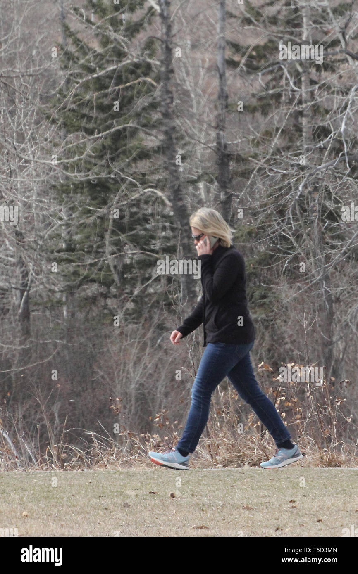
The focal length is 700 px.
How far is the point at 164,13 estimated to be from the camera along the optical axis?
2020 centimetres

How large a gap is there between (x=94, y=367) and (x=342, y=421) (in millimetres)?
15653

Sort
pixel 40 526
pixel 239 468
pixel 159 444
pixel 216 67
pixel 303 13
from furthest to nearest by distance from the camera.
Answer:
pixel 216 67
pixel 303 13
pixel 159 444
pixel 239 468
pixel 40 526

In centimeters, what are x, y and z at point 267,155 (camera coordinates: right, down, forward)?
(232, -345, 1831)

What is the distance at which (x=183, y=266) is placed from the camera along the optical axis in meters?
18.8

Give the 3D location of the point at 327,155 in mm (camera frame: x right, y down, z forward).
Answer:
(3811, -3366, 17922)

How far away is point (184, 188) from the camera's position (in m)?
22.2

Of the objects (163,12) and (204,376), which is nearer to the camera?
(204,376)

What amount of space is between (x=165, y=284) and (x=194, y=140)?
4936mm

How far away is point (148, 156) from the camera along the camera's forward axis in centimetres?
2272

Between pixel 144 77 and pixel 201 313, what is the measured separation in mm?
18126

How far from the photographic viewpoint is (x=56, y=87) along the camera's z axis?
2408cm

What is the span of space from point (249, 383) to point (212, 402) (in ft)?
10.2

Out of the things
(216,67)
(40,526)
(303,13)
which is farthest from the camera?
(216,67)

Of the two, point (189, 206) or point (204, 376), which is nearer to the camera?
point (204, 376)

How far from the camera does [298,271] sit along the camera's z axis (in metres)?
19.7

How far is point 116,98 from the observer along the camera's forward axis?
23.0 m

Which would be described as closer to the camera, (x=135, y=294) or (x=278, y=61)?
(x=278, y=61)

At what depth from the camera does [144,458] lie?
24.0 ft

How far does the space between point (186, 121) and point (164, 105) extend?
54.2 inches

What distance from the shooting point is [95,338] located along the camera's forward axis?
2472 centimetres

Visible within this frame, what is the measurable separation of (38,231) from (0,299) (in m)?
4.24

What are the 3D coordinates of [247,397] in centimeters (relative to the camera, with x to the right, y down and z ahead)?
(50, 80, 507)
